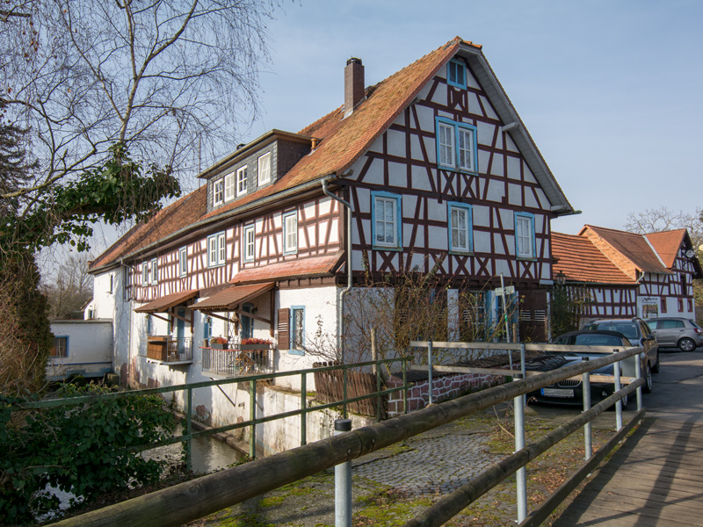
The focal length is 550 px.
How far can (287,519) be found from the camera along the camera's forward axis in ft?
15.9

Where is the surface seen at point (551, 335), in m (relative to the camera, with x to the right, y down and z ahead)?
(7.27, 2.60, 20.03)

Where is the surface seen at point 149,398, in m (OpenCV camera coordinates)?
(-2.32, 1.55, 6.26)

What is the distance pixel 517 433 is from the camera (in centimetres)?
351

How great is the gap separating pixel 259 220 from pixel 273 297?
290cm

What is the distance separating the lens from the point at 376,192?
14814 mm

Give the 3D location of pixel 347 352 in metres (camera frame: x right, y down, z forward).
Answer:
(-0.10, 2.25, 13.83)

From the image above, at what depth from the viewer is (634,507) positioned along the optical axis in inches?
160

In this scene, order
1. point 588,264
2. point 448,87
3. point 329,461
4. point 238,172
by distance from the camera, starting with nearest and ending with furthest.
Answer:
point 329,461 → point 448,87 → point 238,172 → point 588,264

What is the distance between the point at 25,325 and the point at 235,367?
6491 mm

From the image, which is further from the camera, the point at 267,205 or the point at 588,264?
the point at 588,264

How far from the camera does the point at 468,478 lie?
585 centimetres

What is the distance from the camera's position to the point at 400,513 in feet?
15.8

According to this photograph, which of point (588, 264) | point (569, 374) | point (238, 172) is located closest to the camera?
point (569, 374)

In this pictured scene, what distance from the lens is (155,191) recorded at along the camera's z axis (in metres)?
7.39

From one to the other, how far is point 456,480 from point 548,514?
2.25m

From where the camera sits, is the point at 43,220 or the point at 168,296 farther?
the point at 168,296

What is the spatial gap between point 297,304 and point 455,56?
929 cm

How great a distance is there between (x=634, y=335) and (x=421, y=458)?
10.2 m

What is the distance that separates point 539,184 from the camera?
19.6 m

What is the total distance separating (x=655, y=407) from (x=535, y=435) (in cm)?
396

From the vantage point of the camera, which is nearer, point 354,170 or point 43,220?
point 43,220

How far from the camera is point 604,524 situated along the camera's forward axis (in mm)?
3696
